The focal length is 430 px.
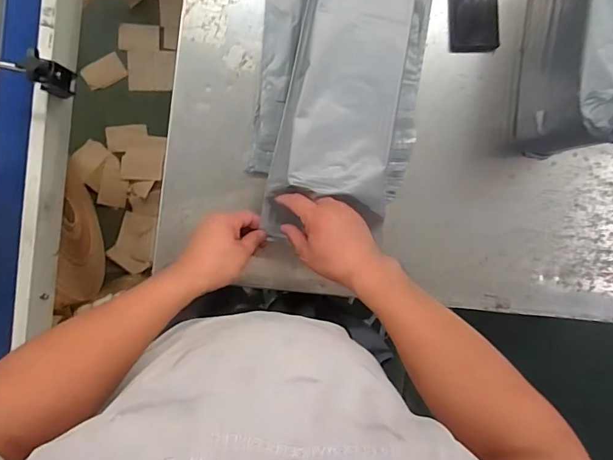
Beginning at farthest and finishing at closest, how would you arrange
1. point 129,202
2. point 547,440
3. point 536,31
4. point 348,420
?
point 129,202 → point 536,31 → point 547,440 → point 348,420

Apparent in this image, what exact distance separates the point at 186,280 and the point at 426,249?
38.7 cm

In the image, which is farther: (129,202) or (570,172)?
(129,202)

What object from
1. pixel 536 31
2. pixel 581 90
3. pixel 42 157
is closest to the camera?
pixel 581 90

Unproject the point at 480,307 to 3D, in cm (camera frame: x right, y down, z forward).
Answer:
(27.6, 12.2, 69.8)

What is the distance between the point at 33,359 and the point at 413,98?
582 mm

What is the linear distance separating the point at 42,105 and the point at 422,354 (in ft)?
2.426

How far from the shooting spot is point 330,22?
54.8cm

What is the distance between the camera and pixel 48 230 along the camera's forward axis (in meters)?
0.810

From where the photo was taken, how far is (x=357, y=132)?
559 mm

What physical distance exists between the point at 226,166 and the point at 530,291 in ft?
1.730

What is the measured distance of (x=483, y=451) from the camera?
1.320 feet

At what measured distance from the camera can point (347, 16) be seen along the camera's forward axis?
549mm

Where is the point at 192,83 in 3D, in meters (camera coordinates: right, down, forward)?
(-0.166, -0.213, 0.621)

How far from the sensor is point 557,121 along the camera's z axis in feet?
1.977

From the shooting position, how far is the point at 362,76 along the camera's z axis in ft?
1.823

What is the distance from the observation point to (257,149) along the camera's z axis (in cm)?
63.0

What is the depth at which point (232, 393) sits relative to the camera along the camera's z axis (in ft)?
0.996

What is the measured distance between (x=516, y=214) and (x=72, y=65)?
2.747ft

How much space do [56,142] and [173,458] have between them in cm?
73.9

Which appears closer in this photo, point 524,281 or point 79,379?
point 79,379

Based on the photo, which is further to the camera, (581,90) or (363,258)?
(581,90)

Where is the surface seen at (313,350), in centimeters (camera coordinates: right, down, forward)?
(0.6, 10.7, 38.9)
